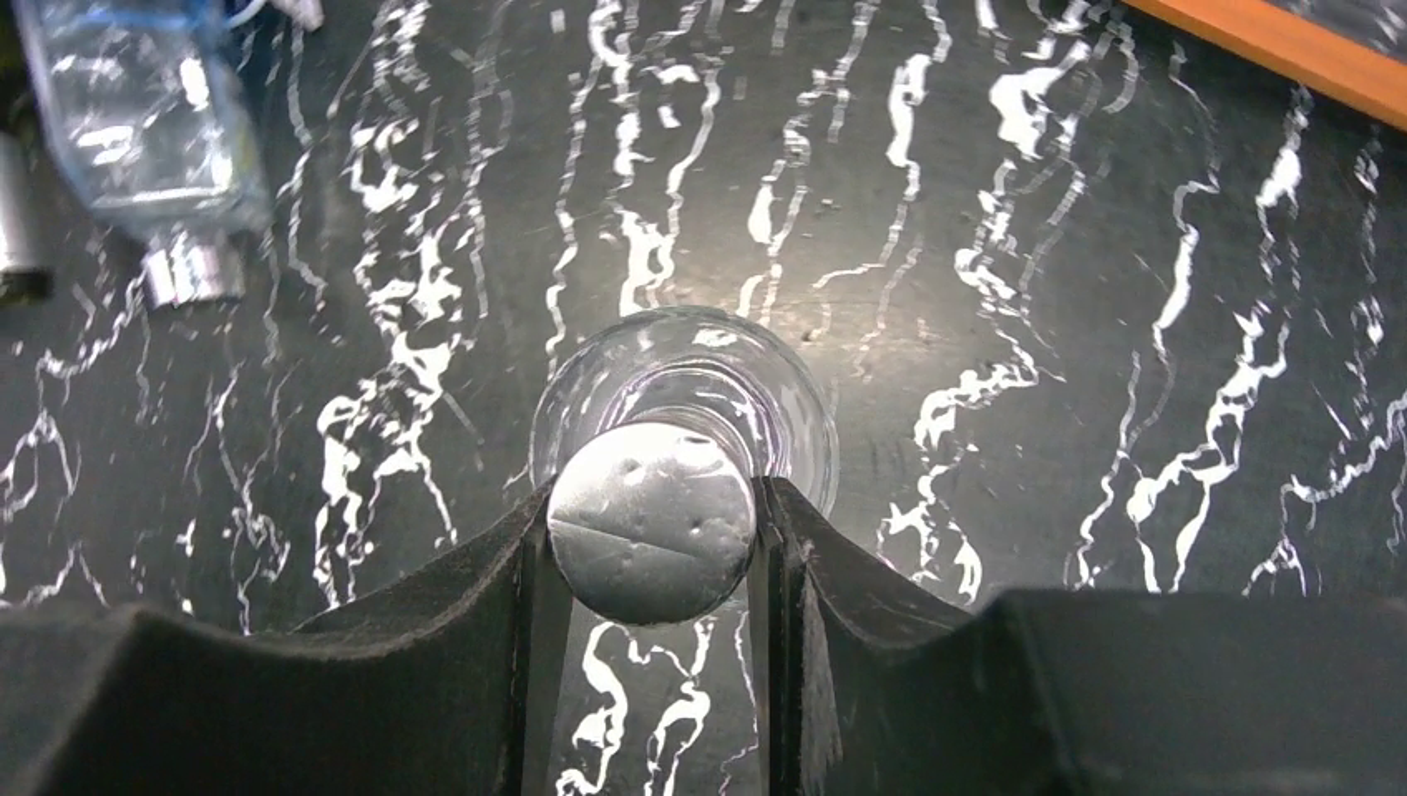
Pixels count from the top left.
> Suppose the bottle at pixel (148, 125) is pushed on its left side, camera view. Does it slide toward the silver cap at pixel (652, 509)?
yes
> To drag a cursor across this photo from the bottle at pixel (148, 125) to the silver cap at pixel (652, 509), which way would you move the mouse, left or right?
right
